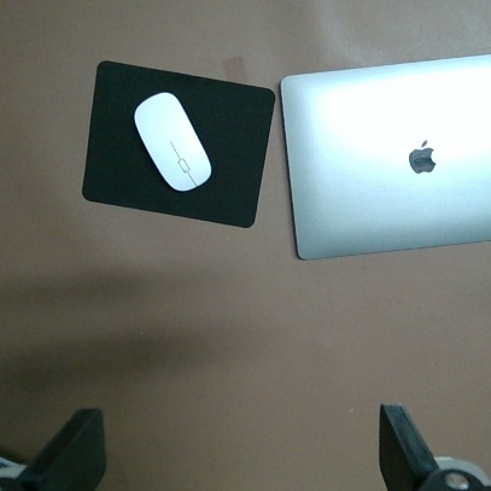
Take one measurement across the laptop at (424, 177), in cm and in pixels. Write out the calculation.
Actual size ≈ 21.0 cm
Edge pixels: (413, 63), (432, 246)
Size in pixels = sqrt((432 - 413)^2 + (246 - 63)^2) = 184 px
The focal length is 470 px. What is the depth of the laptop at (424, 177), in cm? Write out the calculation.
Distance from the camera = focal length * actual size / size in pixels = 470 * 21.0 / 184 = 53.6 cm
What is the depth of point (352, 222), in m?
0.55
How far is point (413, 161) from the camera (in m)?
0.54
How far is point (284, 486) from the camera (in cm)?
60.5
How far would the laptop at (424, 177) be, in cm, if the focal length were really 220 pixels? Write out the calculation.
Distance from the camera = focal length * actual size / size in pixels = 220 * 21.0 / 184 = 25.1 cm
